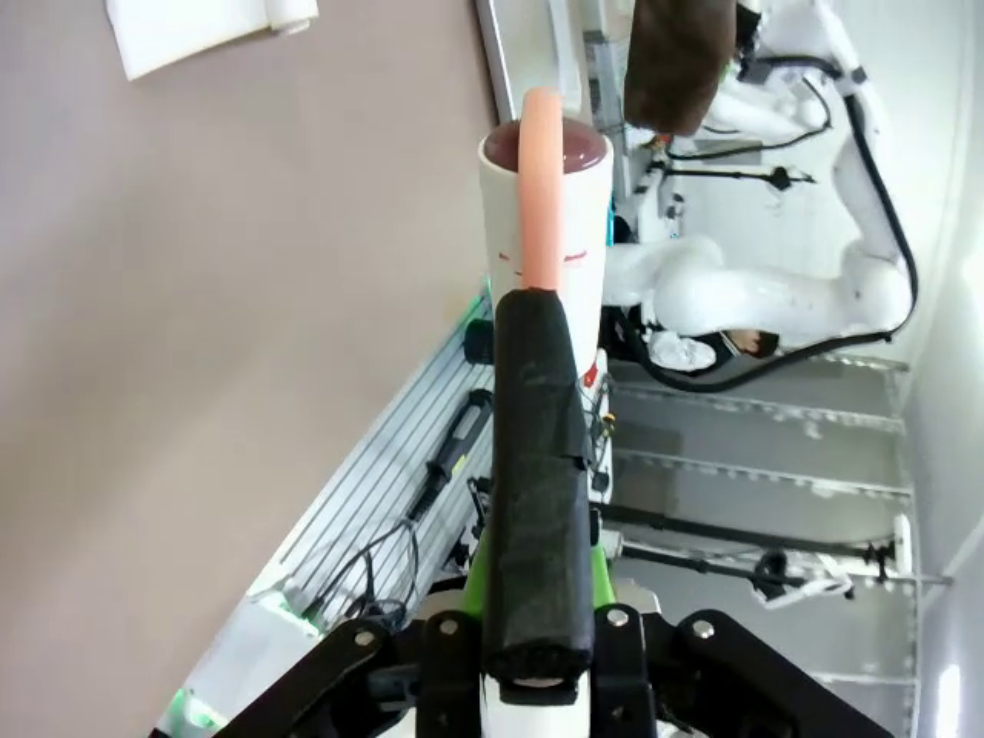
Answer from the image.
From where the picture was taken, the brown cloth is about 46.6 cm away.
